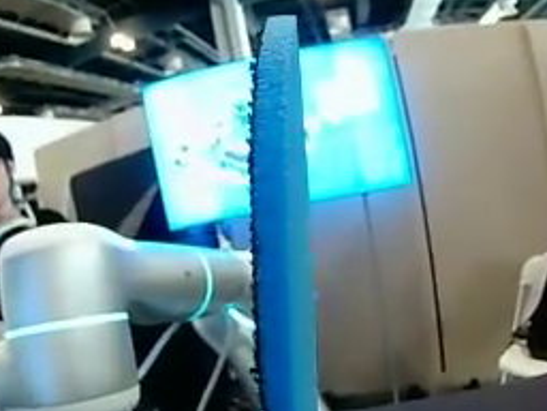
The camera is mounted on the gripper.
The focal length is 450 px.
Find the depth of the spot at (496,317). 197.8 centimeters.
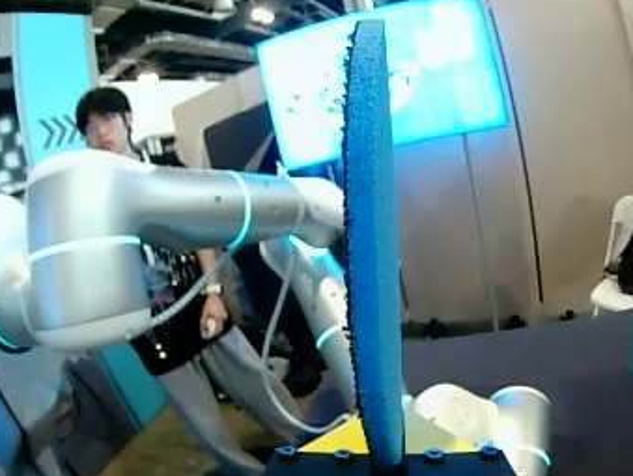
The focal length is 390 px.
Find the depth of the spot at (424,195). 196.9 centimeters.
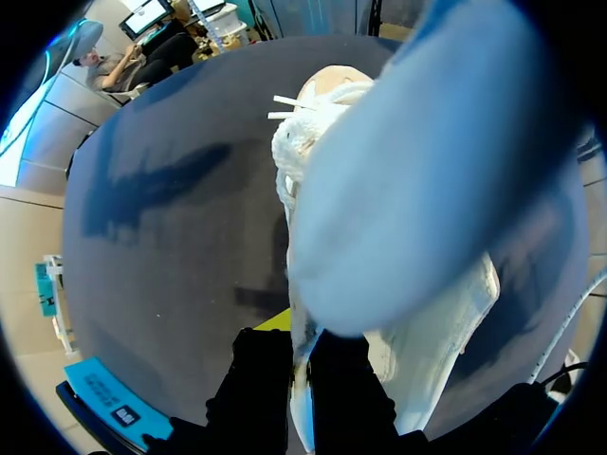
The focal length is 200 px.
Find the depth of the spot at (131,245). 20.6 centimeters.
